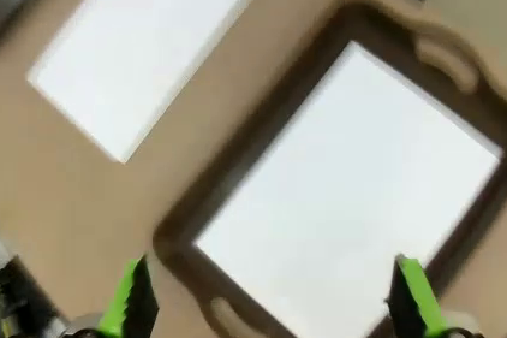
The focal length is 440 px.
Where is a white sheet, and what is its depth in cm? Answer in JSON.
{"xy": [373, 172], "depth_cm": 47.1}
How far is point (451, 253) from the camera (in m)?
0.43
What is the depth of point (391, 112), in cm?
48.2
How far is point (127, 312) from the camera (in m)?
0.11
